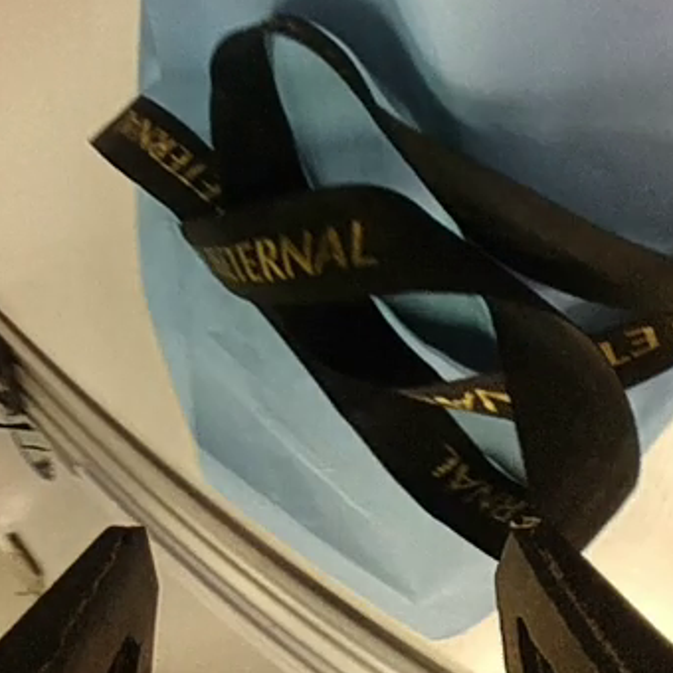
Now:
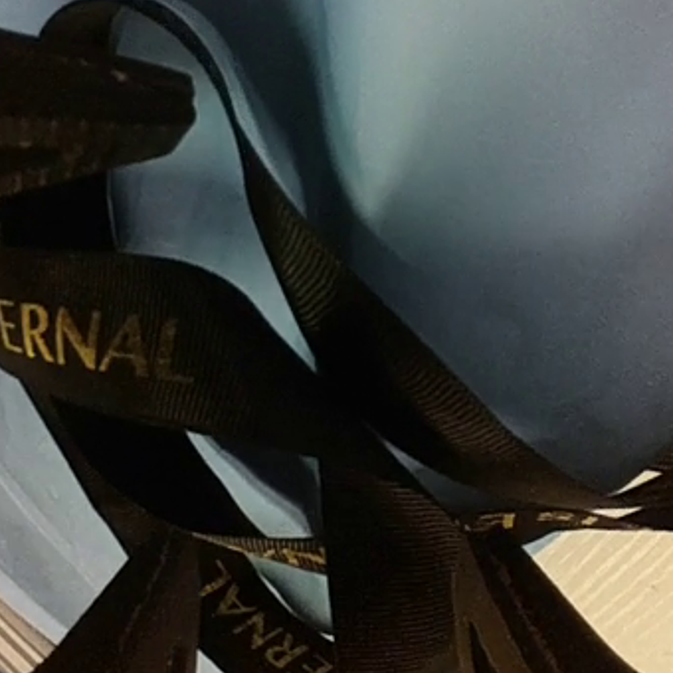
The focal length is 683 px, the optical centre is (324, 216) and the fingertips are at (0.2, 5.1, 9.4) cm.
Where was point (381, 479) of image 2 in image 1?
[535, 308]
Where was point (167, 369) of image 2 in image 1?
[360, 258]
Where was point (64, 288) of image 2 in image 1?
[282, 220]
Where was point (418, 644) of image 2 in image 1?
[596, 444]
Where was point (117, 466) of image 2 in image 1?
[342, 356]
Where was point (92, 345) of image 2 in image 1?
[308, 257]
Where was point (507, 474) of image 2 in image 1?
[638, 284]
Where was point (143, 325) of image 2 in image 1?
[339, 232]
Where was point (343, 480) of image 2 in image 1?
[507, 313]
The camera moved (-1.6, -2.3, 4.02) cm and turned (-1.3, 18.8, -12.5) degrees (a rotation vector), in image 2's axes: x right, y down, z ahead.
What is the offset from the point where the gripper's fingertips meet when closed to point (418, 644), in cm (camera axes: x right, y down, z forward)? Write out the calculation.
Same point in image 1: (596, 444)
Lens distortion: too large to triangulate
Depth ≈ 10.0 cm
Right of the camera ≈ 1.6 cm
Down from the camera ≈ 7.3 cm
From the fingertips = (right, down, depth) - fingertips = (1.6, 7.3, 10.0) - (0.2, 5.1, 9.4) = (1.4, 2.2, 0.6) cm
Between the fingers? no
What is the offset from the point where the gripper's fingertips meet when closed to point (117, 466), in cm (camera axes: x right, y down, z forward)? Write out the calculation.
Same point in image 1: (342, 356)
Lens distortion: too large to triangulate
Depth ≈ 12.2 cm
Right of the camera ≈ -4.0 cm
Down from the camera ≈ 4.8 cm
From the fingertips = (right, down, depth) - fingertips = (-4.0, 4.8, 12.2) - (0.2, 5.1, 9.4) = (-4.2, -0.3, 2.8) cm
Between the fingers? no
